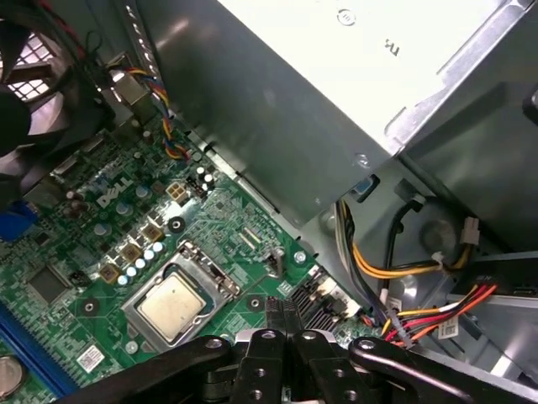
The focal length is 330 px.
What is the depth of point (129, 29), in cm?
18.2
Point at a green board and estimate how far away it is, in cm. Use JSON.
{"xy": [227, 223], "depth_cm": 23.3}
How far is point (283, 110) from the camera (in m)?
0.127
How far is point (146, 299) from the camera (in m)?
0.211
